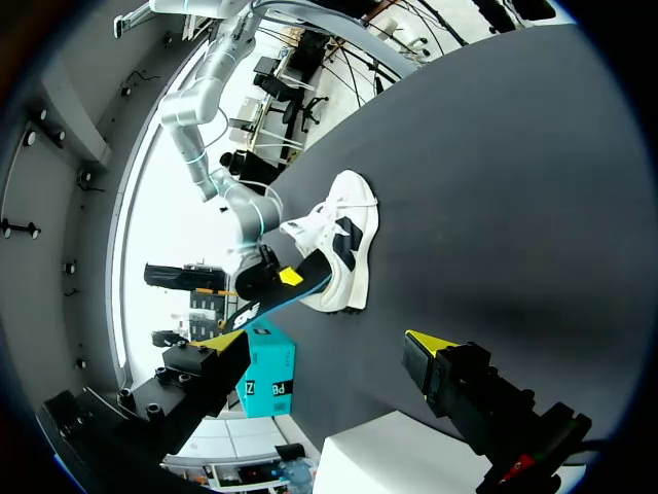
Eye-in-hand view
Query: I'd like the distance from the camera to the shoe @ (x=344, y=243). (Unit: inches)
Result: approx. 15.1 in
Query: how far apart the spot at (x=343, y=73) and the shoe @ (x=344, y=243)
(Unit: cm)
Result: approx. 322.0 cm
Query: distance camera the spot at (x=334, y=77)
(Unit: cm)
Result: approx. 256.6 cm
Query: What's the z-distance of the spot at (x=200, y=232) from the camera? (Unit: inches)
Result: approx. 114.3 in
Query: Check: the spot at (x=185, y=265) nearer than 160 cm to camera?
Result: no
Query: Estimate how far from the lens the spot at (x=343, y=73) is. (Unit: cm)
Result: approx. 233.4 cm
